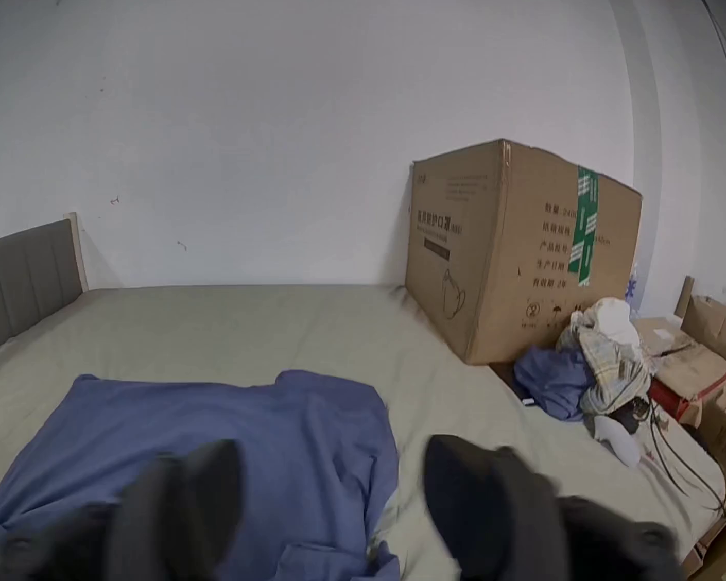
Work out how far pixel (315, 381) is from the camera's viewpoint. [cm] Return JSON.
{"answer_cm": 51}
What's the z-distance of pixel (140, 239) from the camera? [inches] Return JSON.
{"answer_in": 39}
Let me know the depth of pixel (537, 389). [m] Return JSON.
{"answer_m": 0.52}
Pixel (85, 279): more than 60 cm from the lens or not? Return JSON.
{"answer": true}
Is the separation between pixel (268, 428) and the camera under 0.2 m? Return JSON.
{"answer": false}
